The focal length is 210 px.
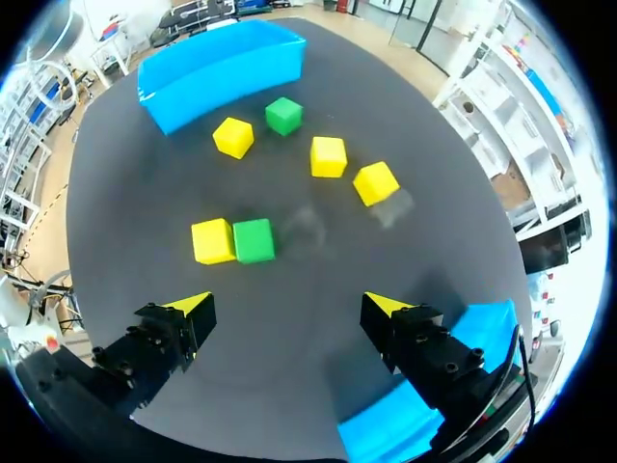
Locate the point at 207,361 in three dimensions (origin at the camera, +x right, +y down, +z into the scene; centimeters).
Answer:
(-8.4, 12.8, 14.8)

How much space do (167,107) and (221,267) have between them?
19.8cm

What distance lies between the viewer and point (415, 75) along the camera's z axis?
1374mm

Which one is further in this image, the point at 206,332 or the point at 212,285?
the point at 212,285

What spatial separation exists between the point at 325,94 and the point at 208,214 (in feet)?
0.724

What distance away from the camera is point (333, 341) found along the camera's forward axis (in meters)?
0.158

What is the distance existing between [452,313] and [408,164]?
0.604 feet

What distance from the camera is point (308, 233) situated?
0.185 metres

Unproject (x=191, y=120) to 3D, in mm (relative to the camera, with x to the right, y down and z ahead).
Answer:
(-139, -139, 218)

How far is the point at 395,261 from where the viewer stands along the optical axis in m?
0.179

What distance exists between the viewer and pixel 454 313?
16.4 cm

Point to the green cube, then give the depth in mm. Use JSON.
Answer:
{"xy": [255, 240], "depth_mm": 154}

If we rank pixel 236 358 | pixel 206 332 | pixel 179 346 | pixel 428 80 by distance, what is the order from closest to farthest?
1. pixel 179 346
2. pixel 206 332
3. pixel 236 358
4. pixel 428 80

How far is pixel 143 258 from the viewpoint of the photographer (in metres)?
0.172

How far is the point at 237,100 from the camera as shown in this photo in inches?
9.19

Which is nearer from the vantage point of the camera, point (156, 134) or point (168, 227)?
point (168, 227)

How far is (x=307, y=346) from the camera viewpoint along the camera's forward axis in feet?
0.513

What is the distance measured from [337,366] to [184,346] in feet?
0.472
